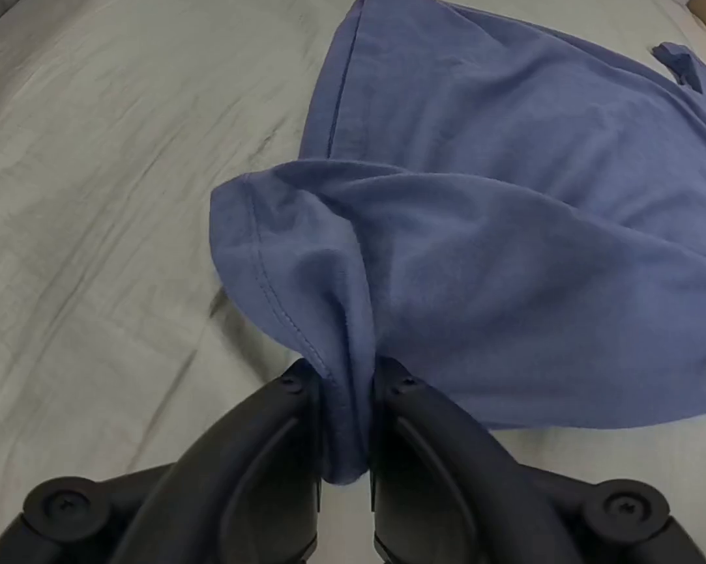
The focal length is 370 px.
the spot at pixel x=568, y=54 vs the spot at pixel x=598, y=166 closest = spot at pixel x=598, y=166
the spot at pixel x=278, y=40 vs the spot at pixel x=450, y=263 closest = spot at pixel x=450, y=263
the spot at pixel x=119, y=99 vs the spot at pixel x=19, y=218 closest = spot at pixel x=19, y=218
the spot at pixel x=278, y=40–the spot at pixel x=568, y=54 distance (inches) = 10
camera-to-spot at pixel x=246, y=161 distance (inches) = 8
